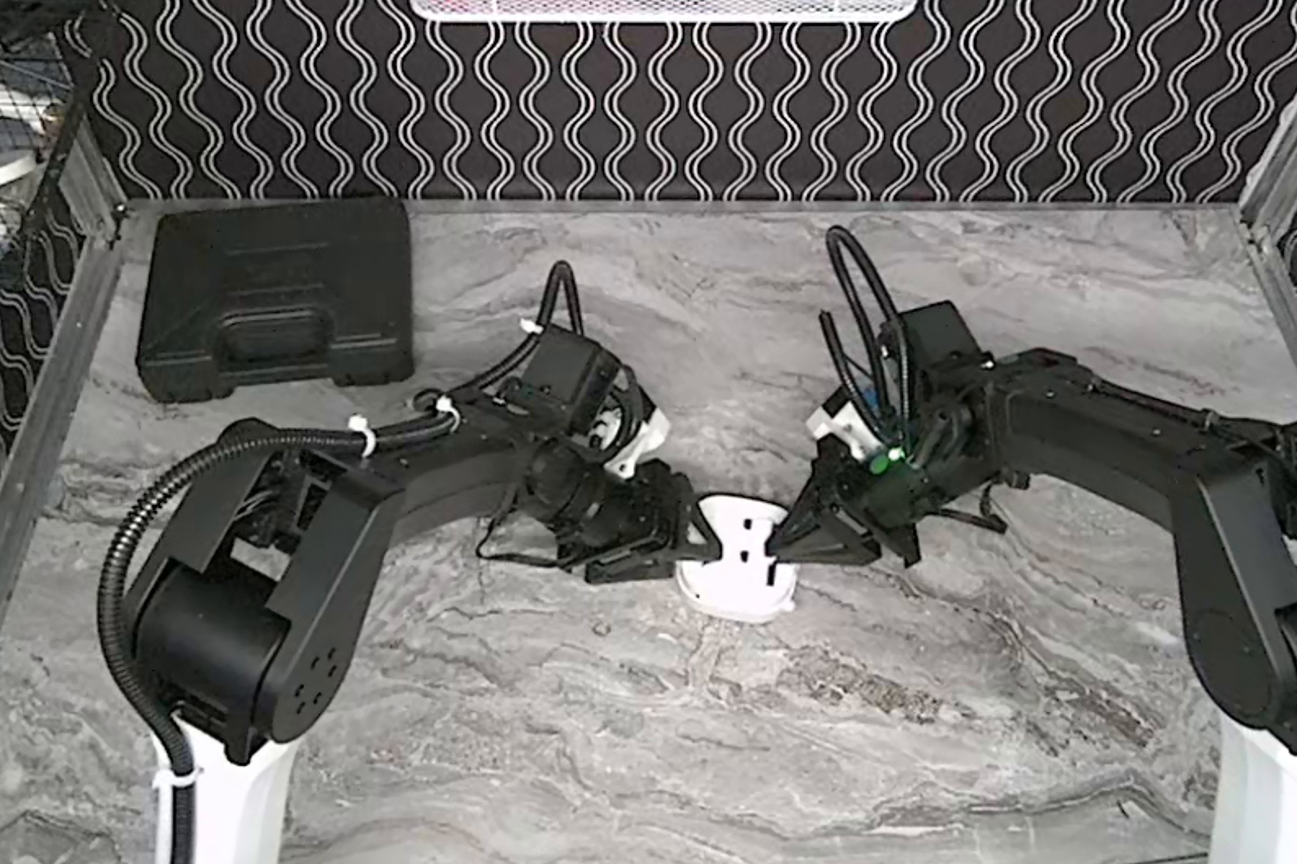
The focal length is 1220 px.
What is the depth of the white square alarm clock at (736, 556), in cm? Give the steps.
Endpoints: (736, 494), (736, 619)
Real size: about 9.7 cm
Size in the image = 619 - 494 = 125 px
Distance = focal length * real size / size in the image = 1220 * 9.7 / 125 = 94.7 cm
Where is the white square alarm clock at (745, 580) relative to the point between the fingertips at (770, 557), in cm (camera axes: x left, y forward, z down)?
2.0, -1.0, 1.6
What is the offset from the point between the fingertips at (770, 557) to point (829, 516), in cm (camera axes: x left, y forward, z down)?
-3.1, -8.7, -4.5
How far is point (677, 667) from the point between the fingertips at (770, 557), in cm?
11.0
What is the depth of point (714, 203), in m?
1.26
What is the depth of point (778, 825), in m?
0.86
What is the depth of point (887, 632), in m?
0.94
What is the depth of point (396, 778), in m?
0.88
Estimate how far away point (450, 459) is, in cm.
66.4
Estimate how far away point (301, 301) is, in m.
1.08
